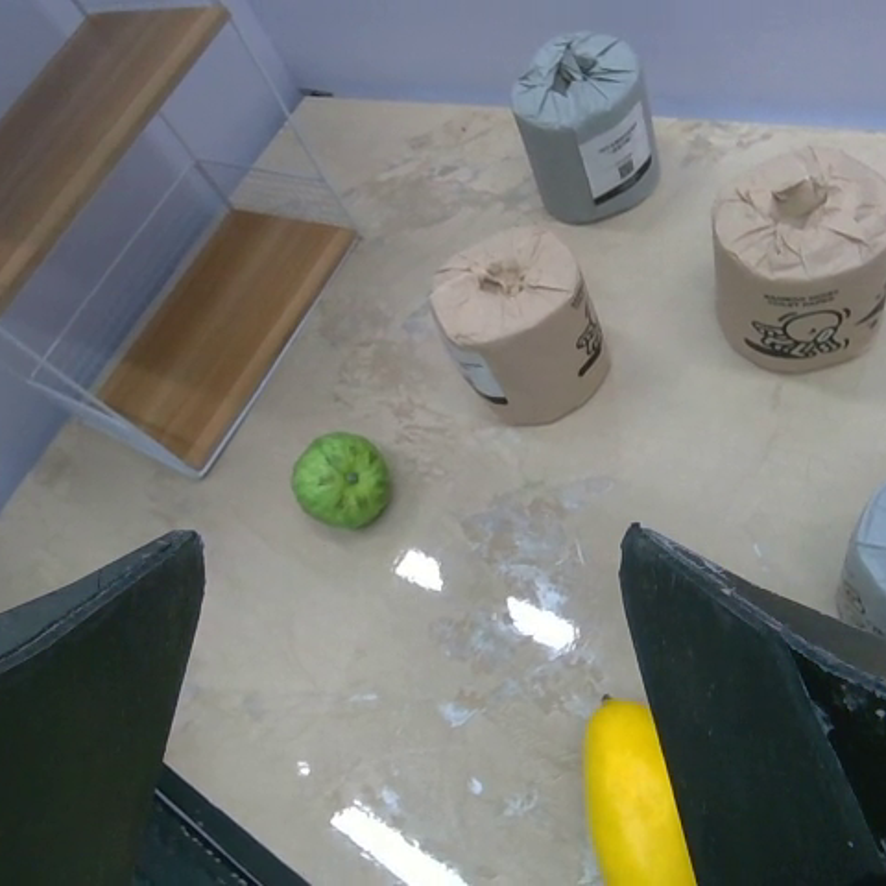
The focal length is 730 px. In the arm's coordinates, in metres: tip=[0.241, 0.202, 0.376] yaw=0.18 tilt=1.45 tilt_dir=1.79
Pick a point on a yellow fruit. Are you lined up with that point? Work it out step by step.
Yellow fruit: at (635, 796)
Where the gripper would land if lowered vertically: (621, 770)
Offset right in the image ~ 0.006 m
Offset up in the image ~ -0.013 m
Image right, in the arm's axes = (cos(yaw), sin(yaw)) = (cos(0.18), sin(0.18)) = (0.984, 0.179)
Image up, in the arm's axes = (-sin(yaw), cos(yaw)) = (-0.179, 0.984)
Move = offset right * image right + offset up * image up = 0.006 * (0.984, 0.179) + (-0.013) * (-0.179, 0.984) = (0.008, -0.012) m
New position = tip + move = (0.241, 0.202) + (0.008, -0.012) = (0.249, 0.190) m
Length of the move = sqrt(0.008**2 + (-0.012)**2) = 0.014 m
Lined up (within 0.02 m)? 0.014 < 0.02, so yes
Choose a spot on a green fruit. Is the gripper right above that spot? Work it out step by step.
Green fruit: at (342, 477)
Where the gripper would land if lowered vertically: (621, 770)
Offset right in the image ~ -0.169 m
Offset up in the image ~ 0.210 m
Image right, in the arm's axes = (cos(yaw), sin(yaw)) = (cos(0.18), sin(0.18)) = (0.984, 0.179)
Image up, in the arm's axes = (-sin(yaw), cos(yaw)) = (-0.179, 0.984)
Move = offset right * image right + offset up * image up = -0.169 * (0.984, 0.179) + 0.210 * (-0.179, 0.984) = (-0.204, 0.176) m
New position = tip + move = (0.241, 0.202) + (-0.204, 0.176) = (0.037, 0.378) m
Length of the move = sqrt((-0.204)**2 + 0.176**2) = 0.269 m
Lined up (within 0.02 m)? 0.269 >= 0.02, so no
